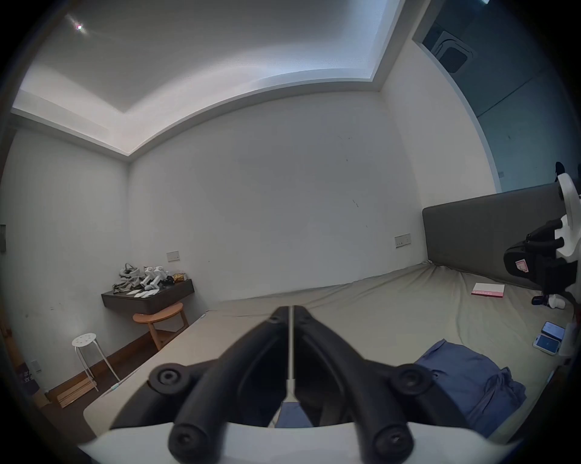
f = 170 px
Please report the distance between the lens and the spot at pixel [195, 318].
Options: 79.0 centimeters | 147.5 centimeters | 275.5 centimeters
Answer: 147.5 centimeters
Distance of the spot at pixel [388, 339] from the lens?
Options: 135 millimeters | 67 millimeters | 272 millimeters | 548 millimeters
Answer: 548 millimeters
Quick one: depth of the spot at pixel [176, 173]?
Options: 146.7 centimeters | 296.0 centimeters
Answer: 146.7 centimeters
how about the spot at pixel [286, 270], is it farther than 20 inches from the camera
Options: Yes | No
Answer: Yes
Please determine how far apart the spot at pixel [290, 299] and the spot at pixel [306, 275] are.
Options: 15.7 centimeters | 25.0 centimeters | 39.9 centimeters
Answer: 25.0 centimeters
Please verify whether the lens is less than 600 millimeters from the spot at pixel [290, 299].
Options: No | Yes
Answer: No
